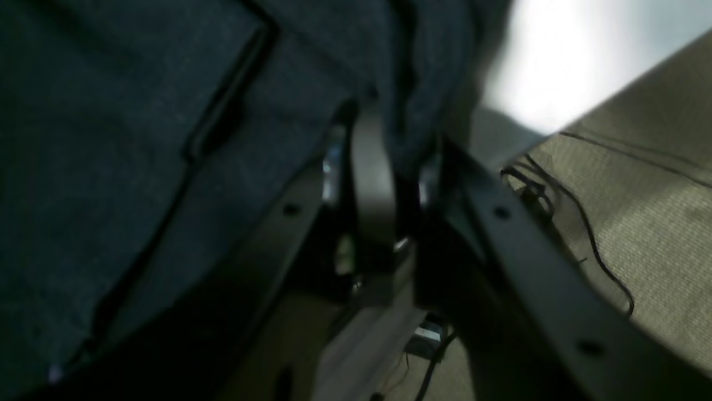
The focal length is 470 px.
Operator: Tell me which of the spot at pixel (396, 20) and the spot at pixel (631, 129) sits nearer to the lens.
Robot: the spot at pixel (396, 20)
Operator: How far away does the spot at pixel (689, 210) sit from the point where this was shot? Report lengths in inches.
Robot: ~30.3 in
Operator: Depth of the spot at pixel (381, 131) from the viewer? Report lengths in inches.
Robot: ~3.9 in
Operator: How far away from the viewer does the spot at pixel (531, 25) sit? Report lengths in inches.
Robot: ~3.8 in
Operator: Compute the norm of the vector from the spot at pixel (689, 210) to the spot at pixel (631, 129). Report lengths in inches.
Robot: ~6.8 in
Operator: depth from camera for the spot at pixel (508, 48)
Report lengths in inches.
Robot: ~3.9 in
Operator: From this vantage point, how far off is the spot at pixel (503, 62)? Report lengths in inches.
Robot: ~4.0 in
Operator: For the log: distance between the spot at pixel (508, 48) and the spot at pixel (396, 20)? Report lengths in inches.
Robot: ~1.0 in
